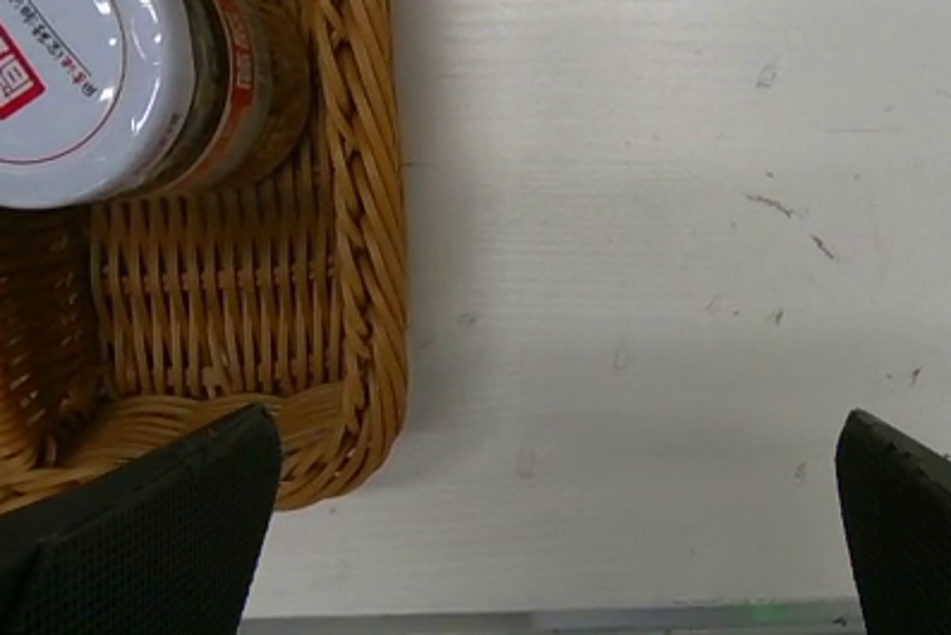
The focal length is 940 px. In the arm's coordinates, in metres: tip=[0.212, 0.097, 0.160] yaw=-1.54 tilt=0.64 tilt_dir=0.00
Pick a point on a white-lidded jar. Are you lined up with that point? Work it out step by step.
White-lidded jar: pixel (49, 61)
Spot straight below the gripper: (565, 263)
Gap right in the picture ≈ -0.097 m
Gap up in the picture ≈ 0.057 m
Picture right, in the arm's axes = (cos(yaw), sin(yaw)) = (cos(-1.54), sin(-1.54)) = (0.031, -1.000)
Picture up, in the arm's axes = (-sin(yaw), cos(yaw)) = (1.000, 0.031)
Move = gap right * picture right + gap up * picture up = -0.097 * (0.031, -1.000) + 0.057 * (1.000, 0.031) = (0.054, 0.099) m
Goal = tip + move = (0.212, 0.097) + (0.054, 0.099) = (0.266, 0.196) m
Length of the move = sqrt(0.054^2 + 0.099^2) = 0.113 m
Lined up (within 0.02 m)? 0.113 >= 0.02, so no
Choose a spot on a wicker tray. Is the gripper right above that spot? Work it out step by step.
Wicker tray: pixel (15, 351)
Spot straight below the gripper: (565, 263)
Gap right in the picture ≈ -0.145 m
Gap up in the picture ≈ -0.015 m
Picture right, in the arm's axes = (cos(yaw), sin(yaw)) = (cos(-1.54), sin(-1.54)) = (0.031, -1.000)
Picture up, in the arm's axes = (-sin(yaw), cos(yaw)) = (1.000, 0.031)
Move = gap right * picture right + gap up * picture up = -0.145 * (0.031, -1.000) + (-0.015) * (1.000, 0.031) = (-0.019, 0.145) m
Goal = tip + move = (0.212, 0.097) + (-0.019, 0.145) = (0.193, 0.242) m
Length of the move = sqrt((-0.019)^2 + 0.145^2) = 0.146 m
Lined up (within 0.02 m)? 0.146 >= 0.02, so no
